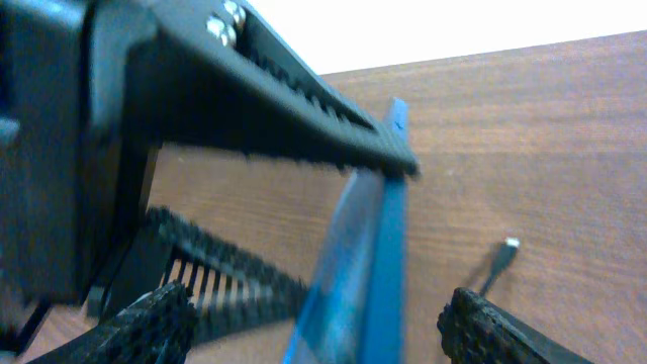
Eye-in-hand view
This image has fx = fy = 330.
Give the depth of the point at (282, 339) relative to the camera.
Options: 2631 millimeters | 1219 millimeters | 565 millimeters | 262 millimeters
262 millimeters
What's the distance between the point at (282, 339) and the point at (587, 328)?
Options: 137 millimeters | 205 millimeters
205 millimeters
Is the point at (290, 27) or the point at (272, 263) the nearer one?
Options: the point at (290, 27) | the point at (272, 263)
the point at (272, 263)
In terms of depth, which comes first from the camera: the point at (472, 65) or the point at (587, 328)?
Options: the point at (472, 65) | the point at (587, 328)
the point at (587, 328)
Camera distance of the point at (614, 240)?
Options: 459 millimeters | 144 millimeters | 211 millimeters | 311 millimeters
211 millimeters
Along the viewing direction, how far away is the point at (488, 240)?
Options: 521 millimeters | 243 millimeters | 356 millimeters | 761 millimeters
243 millimeters
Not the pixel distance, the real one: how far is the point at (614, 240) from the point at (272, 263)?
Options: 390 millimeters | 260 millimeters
260 millimeters
